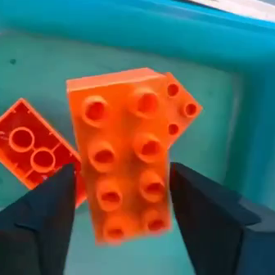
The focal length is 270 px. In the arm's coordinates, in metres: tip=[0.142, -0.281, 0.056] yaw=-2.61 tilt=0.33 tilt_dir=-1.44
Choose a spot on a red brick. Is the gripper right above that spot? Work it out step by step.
Red brick: at (122, 165)
Going straight down, the gripper lands at: (126, 173)
Offset right in the image ≈ -0.005 m
Offset up in the image ≈ 0.006 m
Image right, in the arm's axes = (cos(yaw), sin(yaw)) = (cos(-2.61), sin(-2.61)) = (-0.862, -0.507)
Image up, in the arm's axes = (-sin(yaw), cos(yaw)) = (0.507, -0.862)
Move = offset right × image right + offset up × image up = -0.005 × (-0.862, -0.507) + 0.006 × (0.507, -0.862) = (0.007, -0.003) m
Target = tip + move = (0.142, -0.281) + (0.007, -0.003) = (0.149, -0.284) m
Distance to move = √(0.007² + (-0.003)²) = 0.008 m
Lined up (within 0.02 m)? 0.008 < 0.02, so yes
